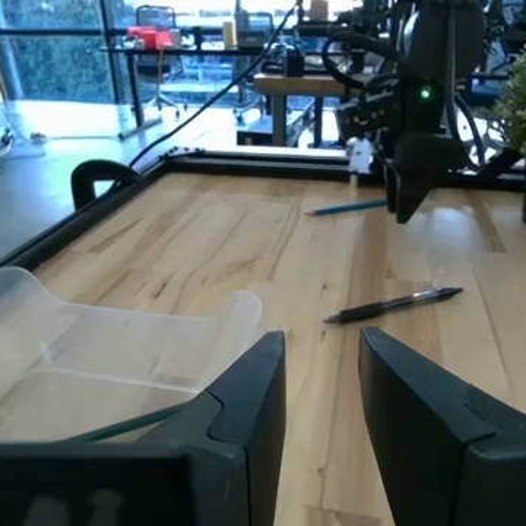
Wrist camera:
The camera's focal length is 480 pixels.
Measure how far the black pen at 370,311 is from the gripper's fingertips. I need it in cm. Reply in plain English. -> The gap between the jaw tips and the black pen at 370,311 is about 31.3 cm.
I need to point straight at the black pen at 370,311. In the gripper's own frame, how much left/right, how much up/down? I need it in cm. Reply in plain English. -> The in-plane displacement from the gripper axis to the black pen at 370,311 amounts to 7.1 cm to the right and 12.2 cm down.
